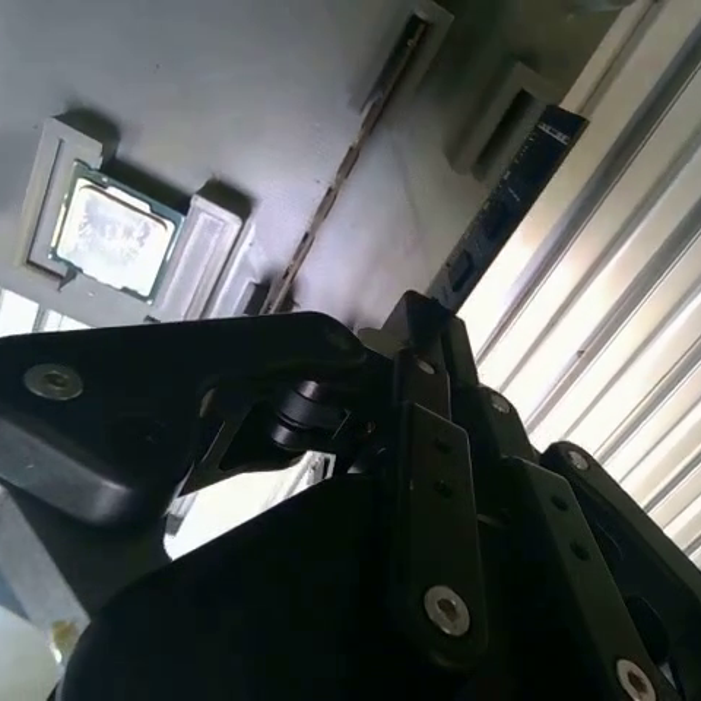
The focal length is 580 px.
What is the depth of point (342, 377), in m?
0.106
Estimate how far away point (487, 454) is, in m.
0.105
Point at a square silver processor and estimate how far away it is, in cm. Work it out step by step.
Pixel: (111, 237)
Edges: (62, 216), (167, 257)
Apparent span = √((167 - 62)² + (257 - 216)²) = 113 px
True span ≈ 3.5 cm
Distance from the camera = focal length · true span / apparent span = 580 · 3.5 / 113 = 18.0 cm
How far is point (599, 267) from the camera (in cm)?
22.0
